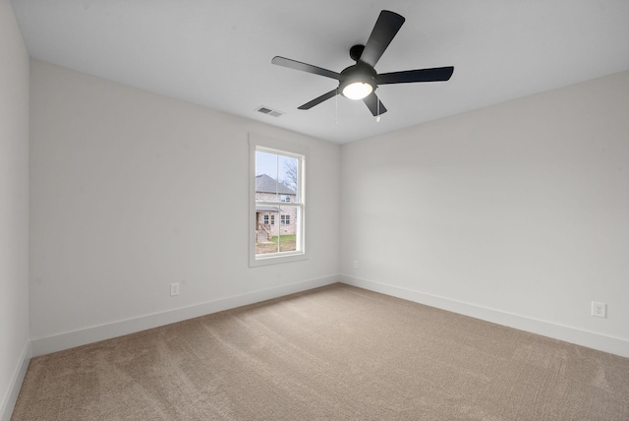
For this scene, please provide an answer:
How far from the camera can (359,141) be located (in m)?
4.60

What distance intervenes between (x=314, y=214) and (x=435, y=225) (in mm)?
1846

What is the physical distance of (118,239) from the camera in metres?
2.63

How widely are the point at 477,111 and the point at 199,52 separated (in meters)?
3.08

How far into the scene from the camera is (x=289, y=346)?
2484 millimetres

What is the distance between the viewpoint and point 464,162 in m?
3.37

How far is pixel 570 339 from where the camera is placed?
102 inches

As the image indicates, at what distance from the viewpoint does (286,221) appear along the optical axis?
167 inches

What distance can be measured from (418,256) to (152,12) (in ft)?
12.4

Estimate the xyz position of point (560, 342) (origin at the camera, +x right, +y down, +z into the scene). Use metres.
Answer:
(2.36, 1.27, 2.59)

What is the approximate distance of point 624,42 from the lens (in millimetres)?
2002

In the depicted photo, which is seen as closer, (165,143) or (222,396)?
(222,396)

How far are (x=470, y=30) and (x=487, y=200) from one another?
1.98 metres

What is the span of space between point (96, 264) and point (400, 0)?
322 centimetres

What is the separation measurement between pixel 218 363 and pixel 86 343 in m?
1.31

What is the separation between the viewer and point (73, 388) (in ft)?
6.10

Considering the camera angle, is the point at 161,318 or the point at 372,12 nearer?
the point at 372,12

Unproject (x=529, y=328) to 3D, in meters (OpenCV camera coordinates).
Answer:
(2.26, 1.23, 2.84)

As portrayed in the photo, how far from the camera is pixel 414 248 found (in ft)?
12.6

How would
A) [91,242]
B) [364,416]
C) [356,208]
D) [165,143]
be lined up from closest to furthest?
[364,416], [91,242], [165,143], [356,208]

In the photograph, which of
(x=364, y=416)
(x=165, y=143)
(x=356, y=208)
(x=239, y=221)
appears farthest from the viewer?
(x=356, y=208)

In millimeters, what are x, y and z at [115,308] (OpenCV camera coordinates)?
(-1925, 946, 2611)

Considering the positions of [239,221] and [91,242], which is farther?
[239,221]
